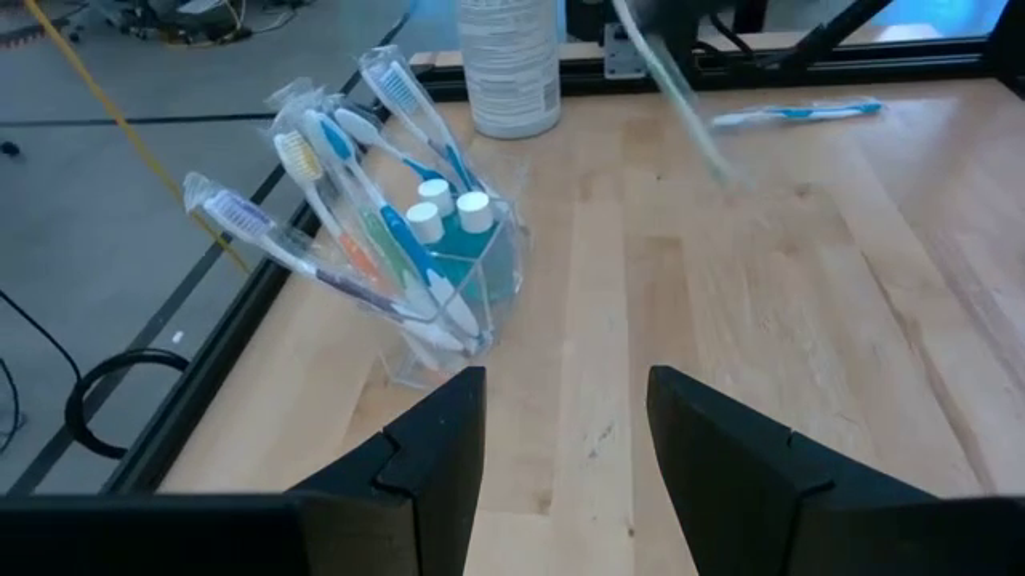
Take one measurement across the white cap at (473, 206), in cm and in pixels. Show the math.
Physical size ≈ 2.7 cm
Edge pixels: (471, 193), (479, 232)
Size in pixels = √((479 - 471)² + (232 - 193)²) = 40 px
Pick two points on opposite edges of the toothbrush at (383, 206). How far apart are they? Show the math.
Physical size ≈ 16.8 cm
Edge pixels: (322, 120), (476, 337)
Size in pixels = √((476 - 322)² + (337 - 120)²) = 266 px
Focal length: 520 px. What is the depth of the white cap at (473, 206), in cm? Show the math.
Depth = focal length × physical size / size in pixels = 520 × 2.7 / 40 = 35.1 cm
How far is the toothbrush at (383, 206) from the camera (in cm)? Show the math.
Depth = focal length × physical size / size in pixels = 520 × 16.8 / 266 = 32.8 cm
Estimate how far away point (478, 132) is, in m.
0.62
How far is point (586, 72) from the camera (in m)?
0.67
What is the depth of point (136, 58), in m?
3.62
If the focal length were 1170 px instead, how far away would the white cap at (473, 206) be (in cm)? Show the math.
Depth = focal length × physical size / size in pixels = 1170 × 2.7 / 40 = 79.0 cm
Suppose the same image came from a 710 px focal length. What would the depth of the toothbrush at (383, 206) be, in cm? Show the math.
Depth = focal length × physical size / size in pixels = 710 × 16.8 / 266 = 44.8 cm
